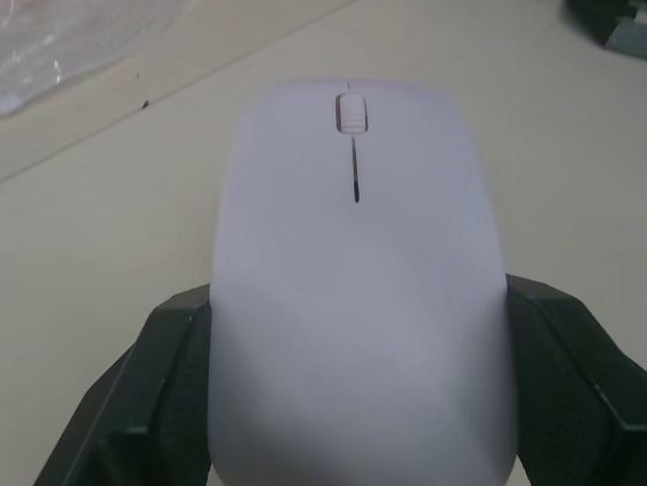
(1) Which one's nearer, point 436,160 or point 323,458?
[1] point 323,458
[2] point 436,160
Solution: 1
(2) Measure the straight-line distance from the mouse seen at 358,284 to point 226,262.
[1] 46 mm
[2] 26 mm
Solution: 2
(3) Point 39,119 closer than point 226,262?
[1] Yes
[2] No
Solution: 2
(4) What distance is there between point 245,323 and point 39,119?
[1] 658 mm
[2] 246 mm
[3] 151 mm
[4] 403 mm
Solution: 2
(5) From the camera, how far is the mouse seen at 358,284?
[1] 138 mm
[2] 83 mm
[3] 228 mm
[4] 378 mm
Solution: 2
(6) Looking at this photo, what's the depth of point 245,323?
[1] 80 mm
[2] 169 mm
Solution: 1
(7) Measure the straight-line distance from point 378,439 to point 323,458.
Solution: 9 mm
